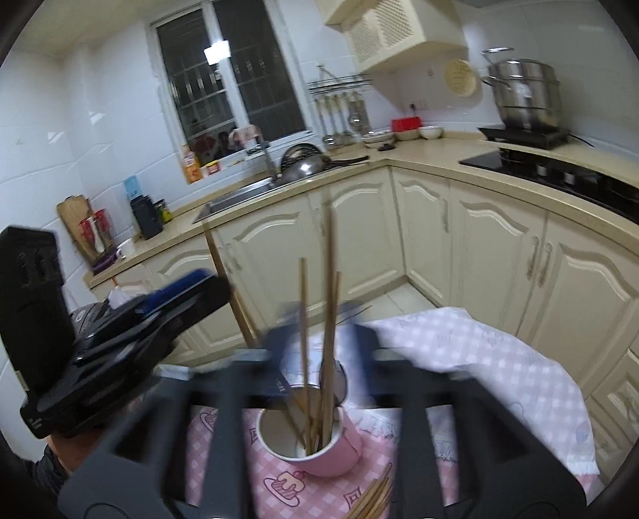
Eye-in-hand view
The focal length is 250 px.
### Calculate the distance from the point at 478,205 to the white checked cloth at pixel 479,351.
~0.58 meters

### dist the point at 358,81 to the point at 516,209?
It's about 1.41 meters.

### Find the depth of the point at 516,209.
Its depth is about 0.52 meters.

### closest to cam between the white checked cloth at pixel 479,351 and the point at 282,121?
The white checked cloth at pixel 479,351 is closest.

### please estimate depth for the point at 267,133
1.52 meters, roughly.

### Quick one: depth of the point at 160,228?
I'd say 1.18 meters.

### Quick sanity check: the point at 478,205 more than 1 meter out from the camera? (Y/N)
N

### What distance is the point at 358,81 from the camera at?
Its depth is about 1.42 meters.

